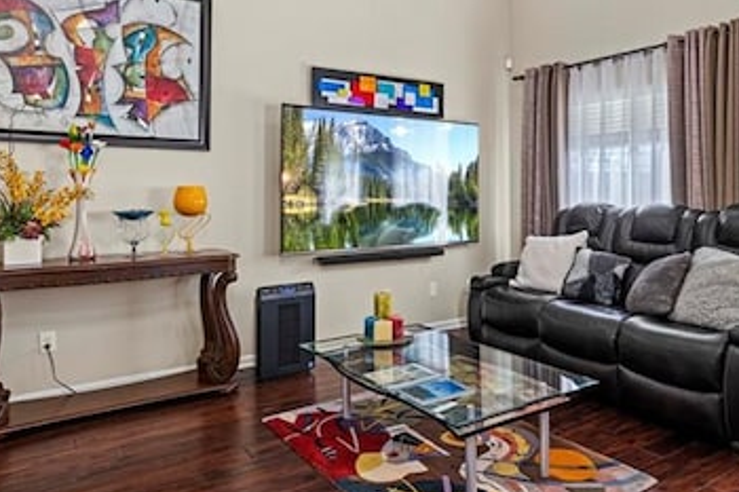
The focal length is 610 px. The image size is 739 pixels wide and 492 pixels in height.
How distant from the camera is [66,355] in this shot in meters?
3.73

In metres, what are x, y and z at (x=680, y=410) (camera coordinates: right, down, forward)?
(1.46, 0.77, 2.74)

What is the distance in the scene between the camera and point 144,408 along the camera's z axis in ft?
11.6

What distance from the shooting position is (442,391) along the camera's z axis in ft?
8.34

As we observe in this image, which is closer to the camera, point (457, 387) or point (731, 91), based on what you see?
point (457, 387)

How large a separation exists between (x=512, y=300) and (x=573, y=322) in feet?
1.78

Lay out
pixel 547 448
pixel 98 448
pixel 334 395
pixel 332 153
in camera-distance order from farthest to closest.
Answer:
pixel 332 153, pixel 334 395, pixel 98 448, pixel 547 448

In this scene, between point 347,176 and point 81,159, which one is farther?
point 347,176

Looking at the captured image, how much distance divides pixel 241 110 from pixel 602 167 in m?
2.69

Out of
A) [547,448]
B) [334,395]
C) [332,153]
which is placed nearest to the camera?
[547,448]

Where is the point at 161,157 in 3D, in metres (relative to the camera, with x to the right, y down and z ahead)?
(-1.25, -0.56, 3.90)

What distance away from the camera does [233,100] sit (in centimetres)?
411

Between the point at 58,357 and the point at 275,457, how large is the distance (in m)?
1.59

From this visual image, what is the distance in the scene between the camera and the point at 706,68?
11.7ft

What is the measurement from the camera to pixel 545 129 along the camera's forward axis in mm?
4861

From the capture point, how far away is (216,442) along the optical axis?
10.1ft

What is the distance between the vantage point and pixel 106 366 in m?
3.84

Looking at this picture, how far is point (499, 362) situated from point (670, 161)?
2074 mm

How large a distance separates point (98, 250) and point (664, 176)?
12.0 feet

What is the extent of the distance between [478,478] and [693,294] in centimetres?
149

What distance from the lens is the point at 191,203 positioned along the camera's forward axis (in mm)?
3743

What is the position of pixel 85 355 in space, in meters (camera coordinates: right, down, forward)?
(-1.59, 0.61, 3.78)

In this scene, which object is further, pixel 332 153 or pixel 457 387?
pixel 332 153
